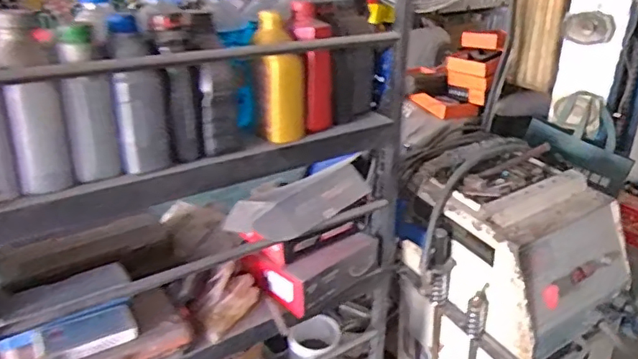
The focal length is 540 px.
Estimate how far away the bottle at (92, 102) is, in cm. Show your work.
Opposite edges: (76, 22), (101, 180)
Physical size ≈ 22.3 cm
Apparent size = √((101 − 76)² + (180 − 22)²) = 160 px
Distance from the camera = focal length × physical size / apparent size = 540 × 22.3 / 160 = 75.3 cm
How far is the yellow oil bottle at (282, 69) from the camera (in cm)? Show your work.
Opposite edges: (272, 9), (286, 144)
Physical size ≈ 23.6 cm
Apparent size = √((286 − 272)² + (144 − 9)²) = 136 px
Distance from the camera = focal length × physical size / apparent size = 540 × 23.6 / 136 = 93.7 cm
